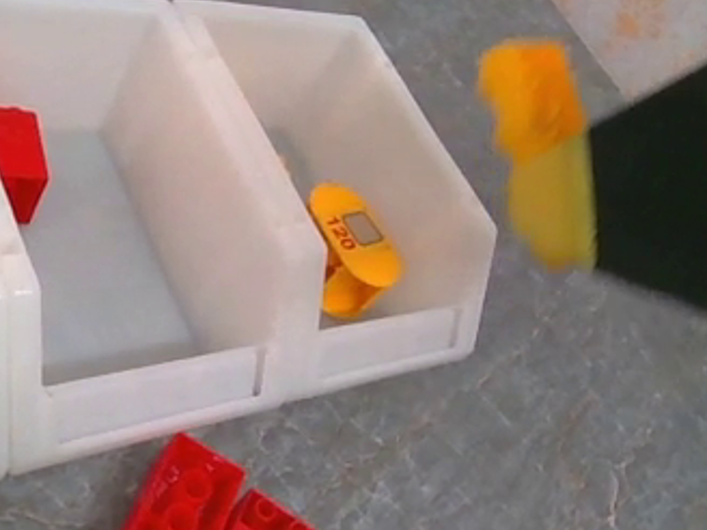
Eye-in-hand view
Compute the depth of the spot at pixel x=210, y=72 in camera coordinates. About 0.367 meters
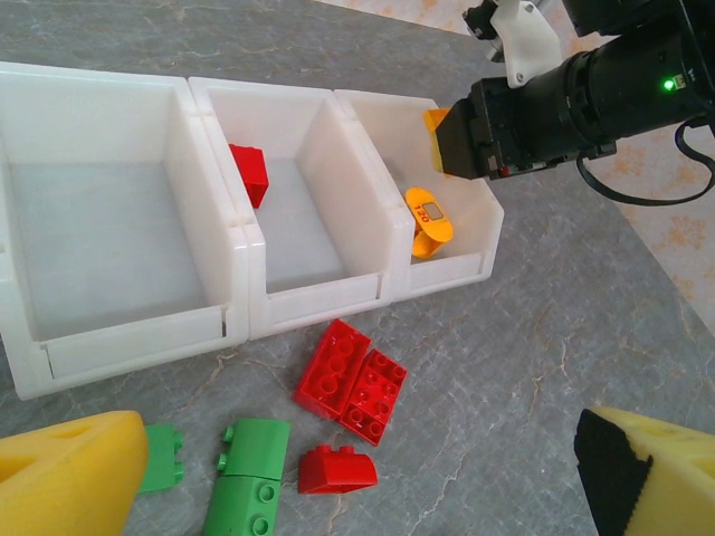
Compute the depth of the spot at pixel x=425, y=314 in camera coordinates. About 0.396 meters
